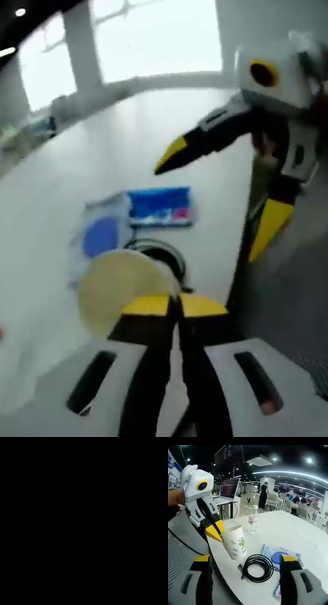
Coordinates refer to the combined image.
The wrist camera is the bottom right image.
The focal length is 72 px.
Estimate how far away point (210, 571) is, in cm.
6.8
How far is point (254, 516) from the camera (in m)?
0.416
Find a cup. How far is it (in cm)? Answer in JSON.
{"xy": [234, 542], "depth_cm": 16.4}
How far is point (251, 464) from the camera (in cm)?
308.8
